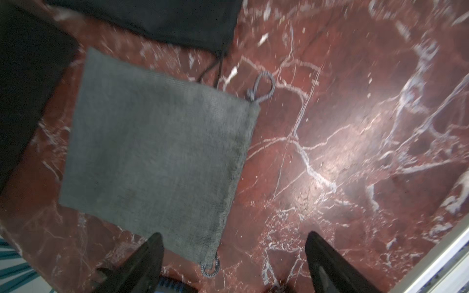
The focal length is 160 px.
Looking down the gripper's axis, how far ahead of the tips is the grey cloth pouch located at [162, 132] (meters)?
0.144 m

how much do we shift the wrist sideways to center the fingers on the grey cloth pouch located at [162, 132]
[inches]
3.8 in left

